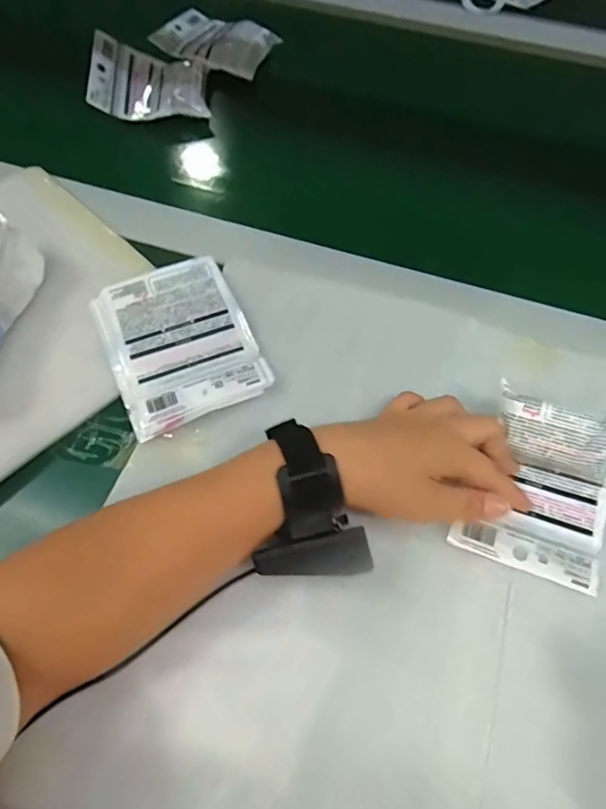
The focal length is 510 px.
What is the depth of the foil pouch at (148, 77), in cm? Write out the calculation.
Edge pixels: (88, 71), (210, 113)
Physical size: about 14.2 cm
Size in pixels = sqrt((210 - 88)^2 + (113 - 71)^2) = 129 px
Distance from the camera = focal length * physical size / size in pixels = 510 * 14.2 / 129 = 56.1 cm
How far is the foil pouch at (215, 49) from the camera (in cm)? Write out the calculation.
Edge pixels: (148, 36), (281, 42)
Physical size: about 16.2 cm
Size in pixels = sqrt((281 - 148)^2 + (42 - 36)^2) = 133 px
Distance from the camera = focal length * physical size / size in pixels = 510 * 16.2 / 133 = 62.1 cm
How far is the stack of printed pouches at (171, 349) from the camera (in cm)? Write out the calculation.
Edge pixels: (153, 269), (211, 413)
Physical size: about 12.4 cm
Size in pixels = sqrt((211 - 153)^2 + (413 - 269)^2) = 155 px
Distance from the camera = focal length * physical size / size in pixels = 510 * 12.4 / 155 = 40.8 cm
